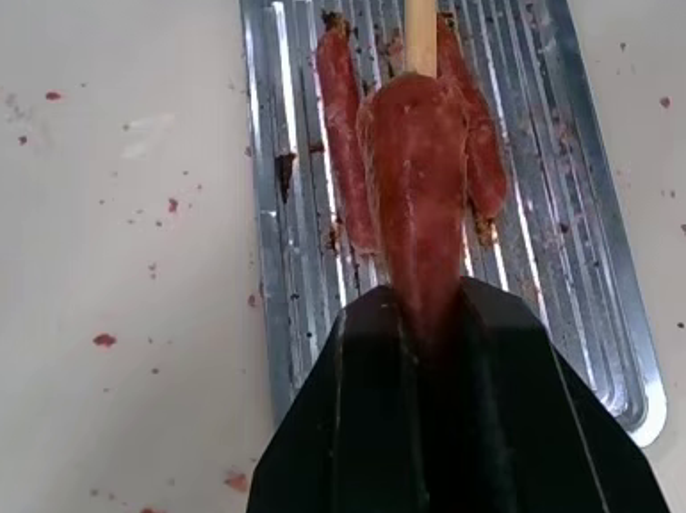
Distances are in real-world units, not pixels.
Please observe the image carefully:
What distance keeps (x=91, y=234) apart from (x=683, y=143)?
246 millimetres

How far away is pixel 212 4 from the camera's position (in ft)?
1.049

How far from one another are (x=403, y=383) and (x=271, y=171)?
216 millimetres

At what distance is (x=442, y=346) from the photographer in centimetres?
8.5

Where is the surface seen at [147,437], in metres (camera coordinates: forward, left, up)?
(0.265, 0.072, -0.066)

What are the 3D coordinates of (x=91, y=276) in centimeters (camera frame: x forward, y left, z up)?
(28.4, 9.8, -0.8)

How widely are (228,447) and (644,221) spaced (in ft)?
0.603

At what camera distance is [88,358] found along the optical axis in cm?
27.5

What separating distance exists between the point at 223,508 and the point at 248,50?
18.0 cm

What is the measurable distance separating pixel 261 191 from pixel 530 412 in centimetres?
21.9

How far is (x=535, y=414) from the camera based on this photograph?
64mm

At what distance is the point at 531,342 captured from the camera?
7.3 centimetres

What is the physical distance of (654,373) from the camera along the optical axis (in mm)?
251

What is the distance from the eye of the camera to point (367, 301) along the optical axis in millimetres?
87

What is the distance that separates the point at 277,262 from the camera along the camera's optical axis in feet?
0.881

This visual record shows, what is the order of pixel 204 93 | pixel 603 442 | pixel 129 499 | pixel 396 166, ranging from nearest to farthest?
pixel 603 442 → pixel 396 166 → pixel 129 499 → pixel 204 93

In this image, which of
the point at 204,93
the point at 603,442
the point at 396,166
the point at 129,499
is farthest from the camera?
the point at 204,93

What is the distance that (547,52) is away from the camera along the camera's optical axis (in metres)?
0.295

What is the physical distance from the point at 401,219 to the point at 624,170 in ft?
0.739

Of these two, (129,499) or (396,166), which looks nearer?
(396,166)

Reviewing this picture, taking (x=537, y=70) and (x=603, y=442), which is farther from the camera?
(x=537, y=70)

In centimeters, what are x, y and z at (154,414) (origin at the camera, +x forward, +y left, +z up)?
(26.7, 7.0, -5.8)

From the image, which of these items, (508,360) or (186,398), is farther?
(186,398)
